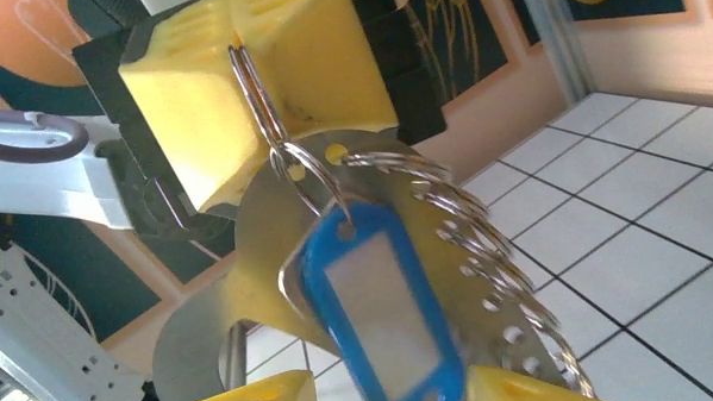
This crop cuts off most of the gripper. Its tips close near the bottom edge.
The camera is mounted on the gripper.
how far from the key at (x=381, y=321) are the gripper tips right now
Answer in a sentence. The gap from the gripper tips to the key at (x=381, y=321) is around 16 mm.
